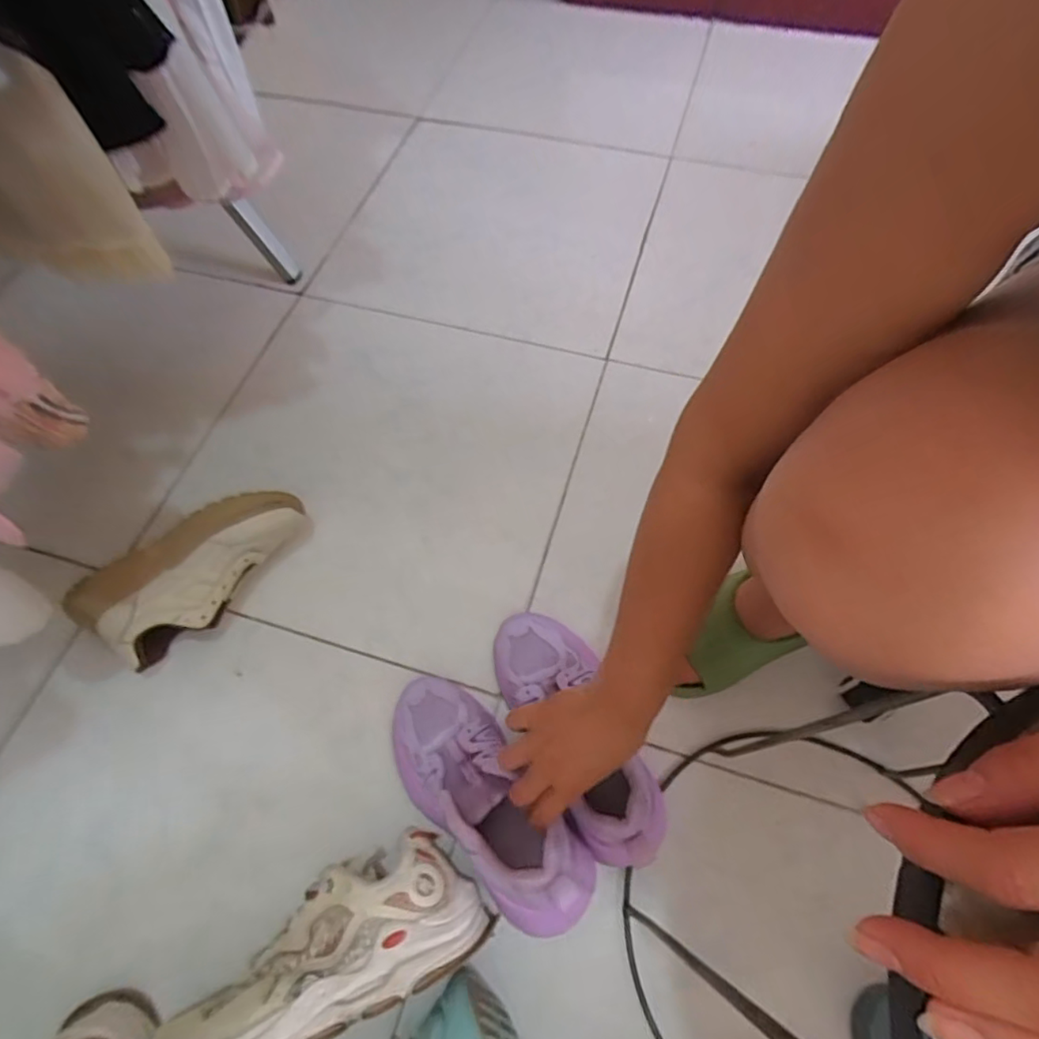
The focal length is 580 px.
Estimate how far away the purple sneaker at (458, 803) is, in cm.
52.9
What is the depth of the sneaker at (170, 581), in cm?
64.2
